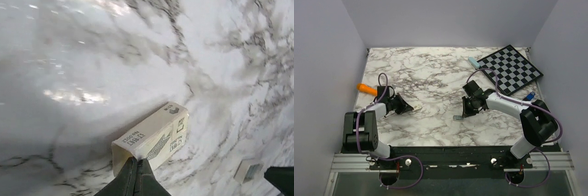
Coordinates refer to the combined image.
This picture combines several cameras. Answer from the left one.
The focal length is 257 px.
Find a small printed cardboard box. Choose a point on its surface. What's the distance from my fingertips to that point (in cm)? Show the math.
Where the fingertips would meet: pixel (138, 163), depth ≈ 14.9 cm
Small printed cardboard box: pixel (155, 135), depth ≈ 14.9 cm
Ahead = object depth − fingertip depth = 14.9 − 14.9 = 0.0 cm
Right of the fingertips ≈ 1.0 cm
Down from the fingertips ≈ -1.6 cm
Straight-line distance = √(ahead² + right² + down²) = √(0.0² + 1.0² + (-1.6)²) = 1.9 cm
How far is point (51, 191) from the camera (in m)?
0.136
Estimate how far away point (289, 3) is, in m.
0.239
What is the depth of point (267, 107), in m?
0.325
